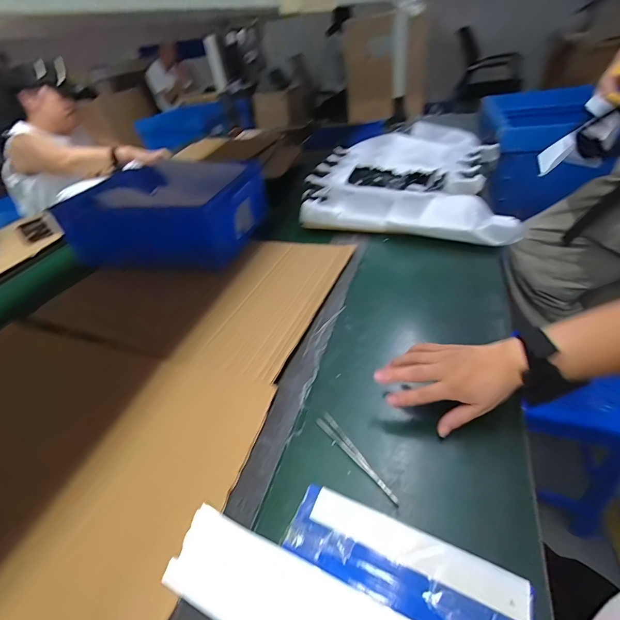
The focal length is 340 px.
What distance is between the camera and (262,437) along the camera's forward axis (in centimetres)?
41.7

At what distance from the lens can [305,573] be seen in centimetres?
30.1

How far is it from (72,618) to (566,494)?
103.3cm

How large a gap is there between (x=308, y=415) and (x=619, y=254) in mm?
854

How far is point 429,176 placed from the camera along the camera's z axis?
0.866m

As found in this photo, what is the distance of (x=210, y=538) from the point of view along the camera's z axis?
1.089ft

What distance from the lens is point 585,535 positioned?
93.7cm

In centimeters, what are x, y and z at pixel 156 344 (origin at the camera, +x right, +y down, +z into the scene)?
(-36.2, 8.2, 79.2)

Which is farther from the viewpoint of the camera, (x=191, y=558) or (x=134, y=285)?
(x=134, y=285)

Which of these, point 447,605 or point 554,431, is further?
point 554,431

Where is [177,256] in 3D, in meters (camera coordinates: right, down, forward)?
(-0.309, -0.125, 0.786)

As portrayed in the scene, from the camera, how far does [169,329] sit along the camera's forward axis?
31.86 inches

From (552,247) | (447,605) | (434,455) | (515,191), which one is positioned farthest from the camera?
(515,191)

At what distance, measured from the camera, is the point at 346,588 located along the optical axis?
29.0 centimetres

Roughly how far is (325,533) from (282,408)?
155 millimetres

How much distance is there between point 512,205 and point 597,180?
0.433 m

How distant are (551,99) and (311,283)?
134.9cm

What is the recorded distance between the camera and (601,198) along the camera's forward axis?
2.441ft

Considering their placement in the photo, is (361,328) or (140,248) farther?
(140,248)

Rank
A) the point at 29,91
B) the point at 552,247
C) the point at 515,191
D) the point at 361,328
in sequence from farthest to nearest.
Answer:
the point at 29,91 > the point at 515,191 > the point at 552,247 > the point at 361,328

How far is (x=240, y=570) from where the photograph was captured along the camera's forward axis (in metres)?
0.310

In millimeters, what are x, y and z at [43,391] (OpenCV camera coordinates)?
(-552, 170, 698)

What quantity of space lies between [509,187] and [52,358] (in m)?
1.343
